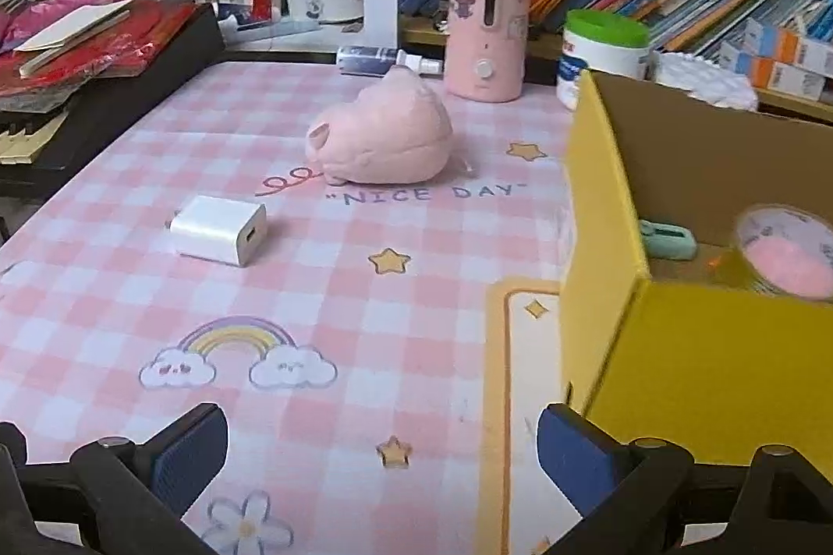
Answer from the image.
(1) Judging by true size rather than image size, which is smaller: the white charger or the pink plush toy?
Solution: white charger
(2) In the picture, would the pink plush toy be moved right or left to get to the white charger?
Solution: left
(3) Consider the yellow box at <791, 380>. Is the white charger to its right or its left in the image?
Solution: left
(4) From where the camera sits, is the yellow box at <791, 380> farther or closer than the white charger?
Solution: closer
